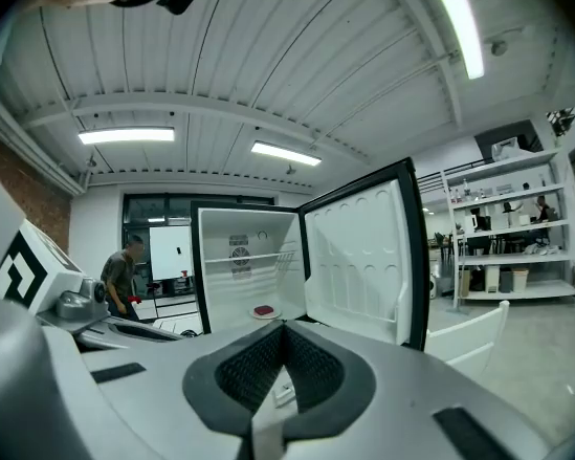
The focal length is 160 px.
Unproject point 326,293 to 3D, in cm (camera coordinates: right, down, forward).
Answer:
(13.8, 22.5, 52.4)

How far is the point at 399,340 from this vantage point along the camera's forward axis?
0.27 meters

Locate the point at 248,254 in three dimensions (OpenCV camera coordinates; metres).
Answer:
(-0.180, 0.111, 0.715)

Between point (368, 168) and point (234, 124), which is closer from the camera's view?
point (234, 124)

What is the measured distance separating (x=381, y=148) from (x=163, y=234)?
14.363 ft

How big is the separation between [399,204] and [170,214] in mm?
3786

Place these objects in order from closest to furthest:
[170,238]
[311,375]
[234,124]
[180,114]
[311,375] < [180,114] < [234,124] < [170,238]

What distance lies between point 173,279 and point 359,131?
13.182ft

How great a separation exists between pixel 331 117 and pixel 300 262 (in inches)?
93.59

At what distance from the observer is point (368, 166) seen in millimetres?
3233

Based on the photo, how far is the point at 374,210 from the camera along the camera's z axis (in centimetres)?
37.7

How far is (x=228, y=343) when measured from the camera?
2.70 inches

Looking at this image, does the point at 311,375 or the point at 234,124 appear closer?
the point at 311,375

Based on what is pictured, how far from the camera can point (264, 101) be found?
1.68 meters

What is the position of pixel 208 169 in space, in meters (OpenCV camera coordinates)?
(-1.601, -1.270, 2.978)

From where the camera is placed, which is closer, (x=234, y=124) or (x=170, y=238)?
(x=234, y=124)

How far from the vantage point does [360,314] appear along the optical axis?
0.39 meters

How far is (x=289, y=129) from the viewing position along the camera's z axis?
2.08m

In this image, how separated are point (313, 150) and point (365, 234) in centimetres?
288.3

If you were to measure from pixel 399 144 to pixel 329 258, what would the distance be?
11.570ft

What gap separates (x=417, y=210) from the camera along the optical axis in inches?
11.01

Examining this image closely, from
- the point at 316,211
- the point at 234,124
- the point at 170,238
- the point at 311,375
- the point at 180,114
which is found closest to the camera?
the point at 311,375

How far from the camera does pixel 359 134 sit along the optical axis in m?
2.45
